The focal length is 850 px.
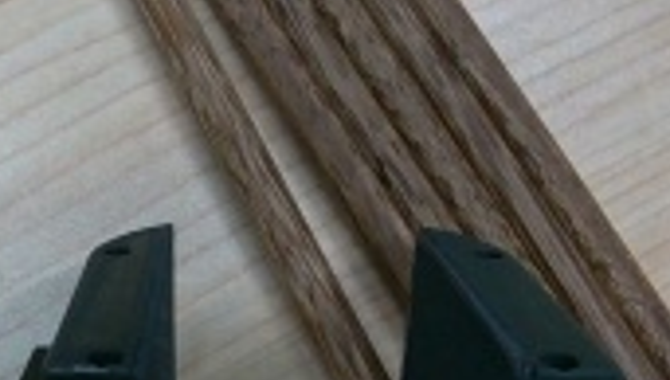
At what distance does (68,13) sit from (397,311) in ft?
0.219

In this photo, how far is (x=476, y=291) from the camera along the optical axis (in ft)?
0.275

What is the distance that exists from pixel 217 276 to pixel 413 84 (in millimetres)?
41

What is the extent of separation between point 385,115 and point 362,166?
10 mm

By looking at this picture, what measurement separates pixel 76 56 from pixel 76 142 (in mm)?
15

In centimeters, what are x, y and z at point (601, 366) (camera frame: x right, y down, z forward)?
(2.2, 1.5, 7.5)

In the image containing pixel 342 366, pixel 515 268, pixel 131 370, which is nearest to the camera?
pixel 131 370

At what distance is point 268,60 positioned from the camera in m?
0.125

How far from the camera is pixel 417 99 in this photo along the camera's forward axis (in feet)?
0.420

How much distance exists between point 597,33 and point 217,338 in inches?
3.09

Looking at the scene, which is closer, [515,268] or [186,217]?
[515,268]

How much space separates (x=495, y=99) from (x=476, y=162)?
0.034 ft

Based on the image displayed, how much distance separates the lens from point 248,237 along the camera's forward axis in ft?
0.389

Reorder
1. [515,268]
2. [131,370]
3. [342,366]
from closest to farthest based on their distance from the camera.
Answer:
[131,370] → [515,268] → [342,366]

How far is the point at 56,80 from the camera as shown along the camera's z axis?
0.124 meters

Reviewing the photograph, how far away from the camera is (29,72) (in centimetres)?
12.4

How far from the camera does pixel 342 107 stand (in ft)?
0.413

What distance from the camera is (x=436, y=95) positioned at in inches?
5.05

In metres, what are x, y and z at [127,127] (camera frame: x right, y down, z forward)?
(-0.030, -0.009, 0.123)

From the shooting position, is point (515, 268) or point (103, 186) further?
point (103, 186)

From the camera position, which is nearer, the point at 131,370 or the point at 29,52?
the point at 131,370

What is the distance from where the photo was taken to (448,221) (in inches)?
4.80

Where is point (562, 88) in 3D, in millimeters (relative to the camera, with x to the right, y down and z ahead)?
(34, -15, 138)
